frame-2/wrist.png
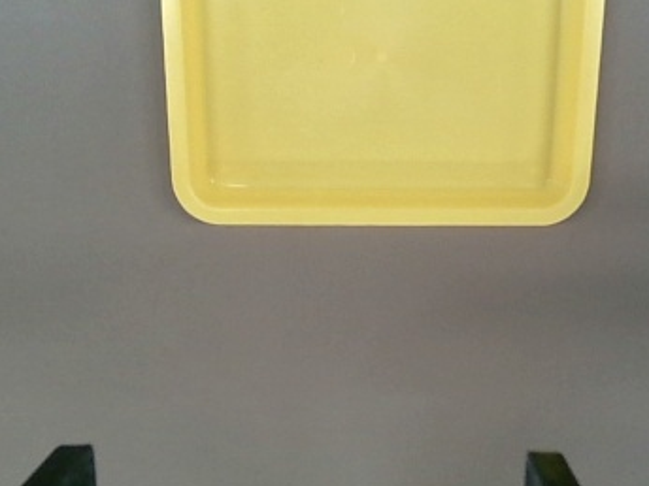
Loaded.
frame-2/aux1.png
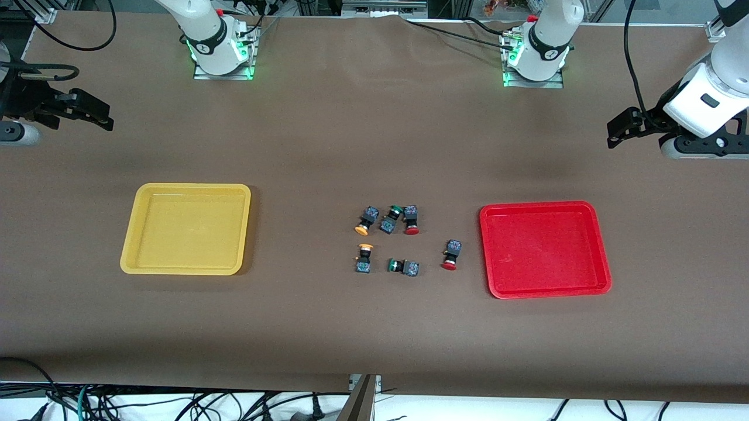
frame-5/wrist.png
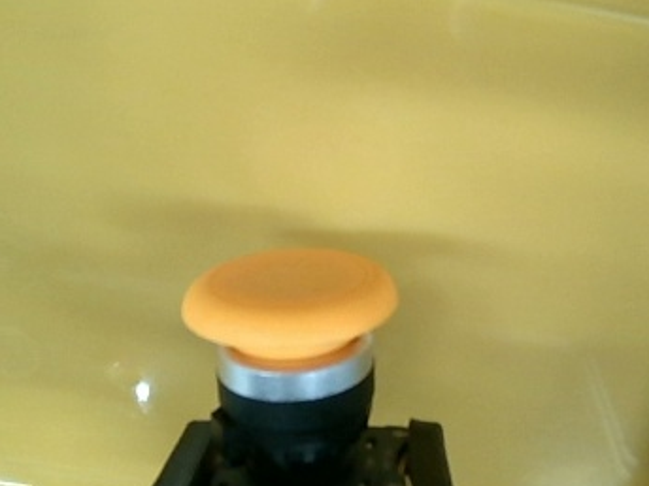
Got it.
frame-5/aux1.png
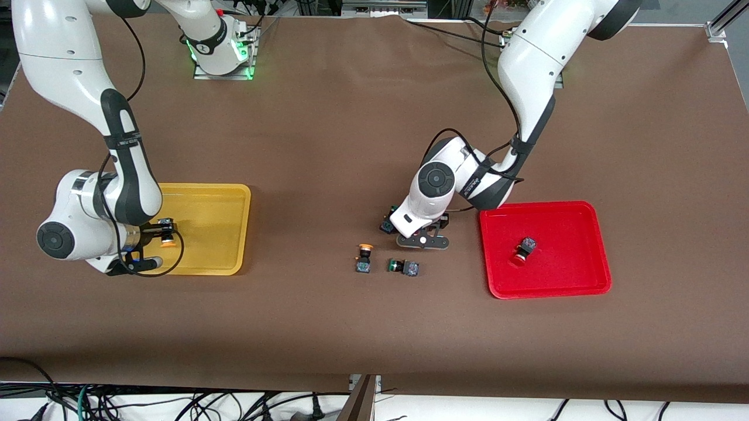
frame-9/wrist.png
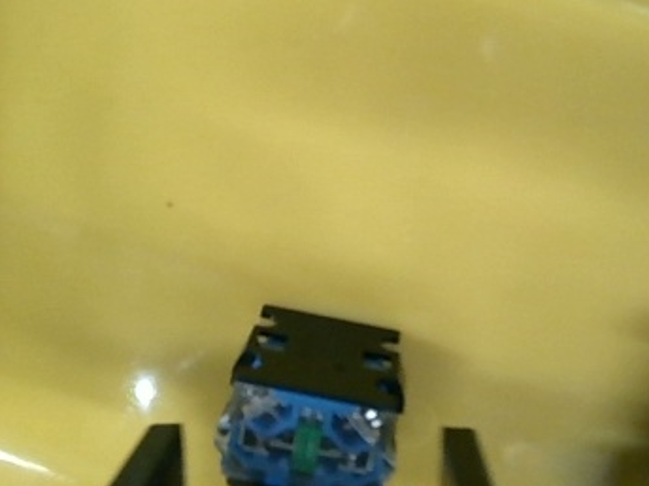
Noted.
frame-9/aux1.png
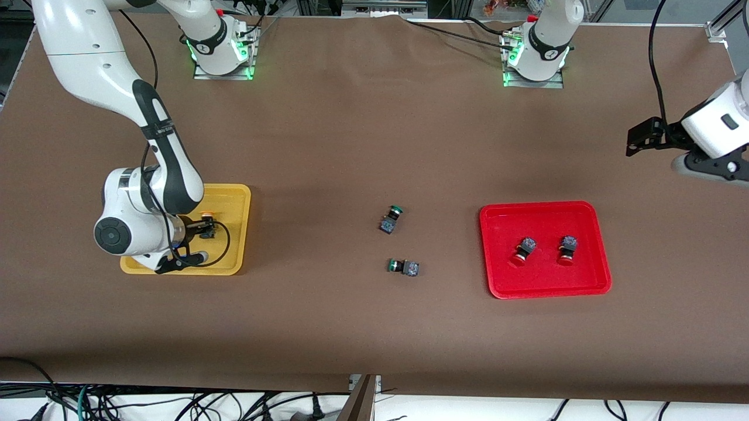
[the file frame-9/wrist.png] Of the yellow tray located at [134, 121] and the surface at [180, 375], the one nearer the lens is the yellow tray located at [134, 121].
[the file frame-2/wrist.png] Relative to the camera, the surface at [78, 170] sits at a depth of 616 millimetres.
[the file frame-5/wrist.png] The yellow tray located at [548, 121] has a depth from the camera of 150 millimetres.
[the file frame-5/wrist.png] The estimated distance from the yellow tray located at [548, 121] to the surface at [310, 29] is 53 millimetres.
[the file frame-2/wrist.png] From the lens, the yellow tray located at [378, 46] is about 572 millimetres away.
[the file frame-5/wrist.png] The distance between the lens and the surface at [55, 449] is 210 millimetres.
